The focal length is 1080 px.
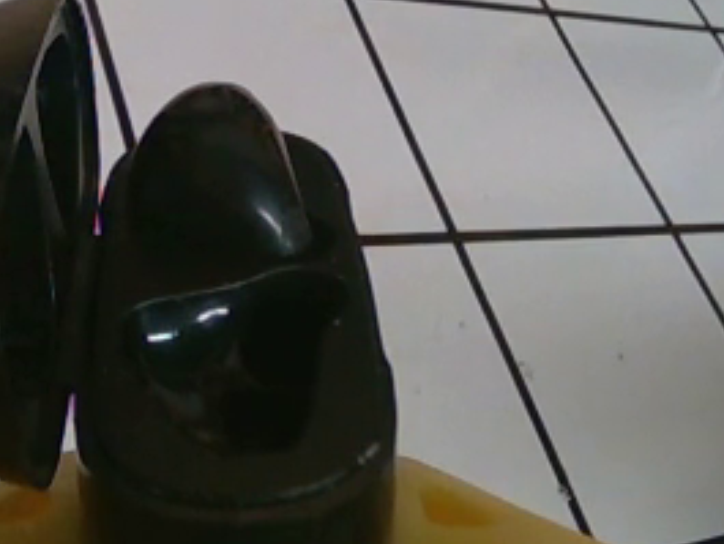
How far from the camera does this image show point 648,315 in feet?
1.20

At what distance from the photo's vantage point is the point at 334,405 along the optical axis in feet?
0.24

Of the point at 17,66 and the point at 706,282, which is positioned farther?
the point at 706,282

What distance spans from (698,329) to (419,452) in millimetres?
131

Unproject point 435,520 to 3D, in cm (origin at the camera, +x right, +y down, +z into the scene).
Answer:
(0.5, 1.8, 8.4)

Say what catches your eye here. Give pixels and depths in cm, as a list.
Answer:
- black charging case [222, 400]: 7.4 cm

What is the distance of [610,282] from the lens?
1.196ft

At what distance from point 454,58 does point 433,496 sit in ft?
1.03

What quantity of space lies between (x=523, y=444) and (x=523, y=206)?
8.6 centimetres

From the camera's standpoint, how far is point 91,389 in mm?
72

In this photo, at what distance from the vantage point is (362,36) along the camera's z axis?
366 millimetres

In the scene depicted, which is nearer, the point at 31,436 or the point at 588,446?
the point at 31,436

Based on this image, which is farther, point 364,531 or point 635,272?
point 635,272

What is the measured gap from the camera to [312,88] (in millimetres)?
338

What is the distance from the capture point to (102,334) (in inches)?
2.90

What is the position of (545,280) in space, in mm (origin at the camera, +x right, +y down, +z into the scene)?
(55, 2, 349)

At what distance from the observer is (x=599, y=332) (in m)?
0.35

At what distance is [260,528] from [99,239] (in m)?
0.03
